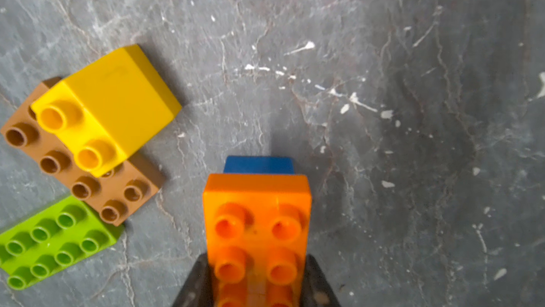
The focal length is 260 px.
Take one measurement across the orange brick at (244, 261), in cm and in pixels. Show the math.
Real span ≈ 3.1 cm
Opposite edges: (208, 261), (305, 261)
Apparent span = 305 − 208 = 97 px
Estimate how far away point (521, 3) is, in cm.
10.4
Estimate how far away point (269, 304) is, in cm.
8.2
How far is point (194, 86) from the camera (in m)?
0.113
